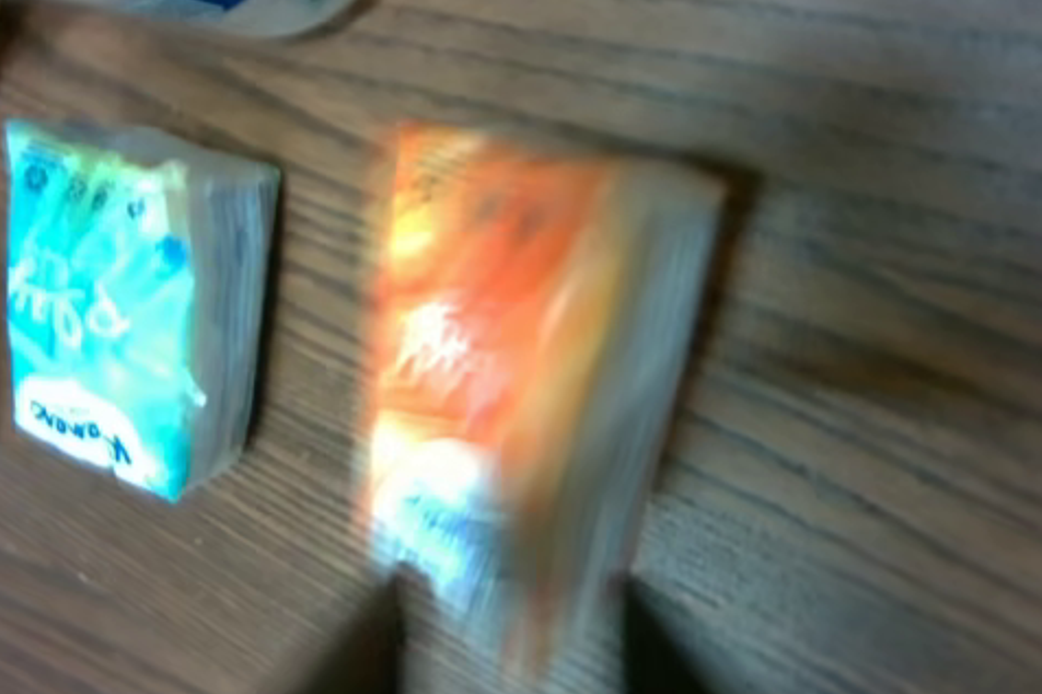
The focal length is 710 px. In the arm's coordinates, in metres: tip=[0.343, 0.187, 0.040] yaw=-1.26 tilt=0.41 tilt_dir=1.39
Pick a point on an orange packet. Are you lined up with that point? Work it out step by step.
Orange packet: at (543, 248)
Going straight down, the gripper lands at: (619, 466)
Offset right in the image ≈ -0.002 m
Offset up in the image ≈ 0.047 m
Image right, in the arm's axes = (cos(yaw), sin(yaw)) = (cos(-1.26), sin(-1.26)) = (0.306, -0.952)
Image up, in the arm's axes = (-sin(yaw), cos(yaw)) = (0.952, 0.306)
Move = offset right * image right + offset up * image up = -0.002 * (0.306, -0.952) + 0.047 * (0.952, 0.306) = (0.044, 0.016) m
New position = tip + move = (0.343, 0.187) + (0.044, 0.016) = (0.387, 0.203) m
Length of the move = sqrt(0.044^2 + 0.016^2) = 0.047 m
Lined up (within 0.02 m)? 0.047 >= 0.02, so no
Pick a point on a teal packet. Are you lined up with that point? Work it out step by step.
Teal packet: at (139, 226)
Going straight down, the gripper lands at: (619, 466)
Offset right in the image ≈ -0.087 m
Offset up in the image ≈ 0.046 m
Image right, in the arm's axes = (cos(yaw), sin(yaw)) = (cos(-1.26), sin(-1.26)) = (0.306, -0.952)
Image up, in the arm's axes = (-sin(yaw), cos(yaw)) = (0.952, 0.306)
Move = offset right * image right + offset up * image up = -0.087 * (0.306, -0.952) + 0.046 * (0.952, 0.306) = (0.017, 0.097) m
New position = tip + move = (0.343, 0.187) + (0.017, 0.097) = (0.360, 0.284) m
Length of the move = sqrt(0.017^2 + 0.097^2) = 0.098 m
Lined up (within 0.02 m)? 0.098 >= 0.02, so no
